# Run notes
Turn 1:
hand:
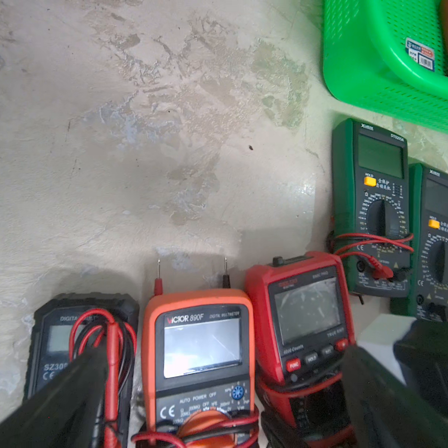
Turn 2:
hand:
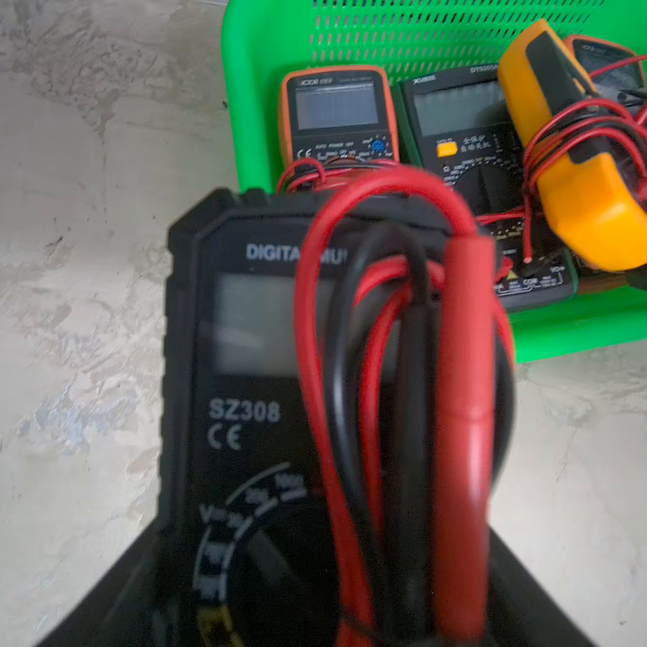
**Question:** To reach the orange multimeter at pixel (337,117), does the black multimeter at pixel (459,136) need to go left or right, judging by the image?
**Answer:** left

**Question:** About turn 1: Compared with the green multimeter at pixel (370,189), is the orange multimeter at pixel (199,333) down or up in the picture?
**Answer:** down

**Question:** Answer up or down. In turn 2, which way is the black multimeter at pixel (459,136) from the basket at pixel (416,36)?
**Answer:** down

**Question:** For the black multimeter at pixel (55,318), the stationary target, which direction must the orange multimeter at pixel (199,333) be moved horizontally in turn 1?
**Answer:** left

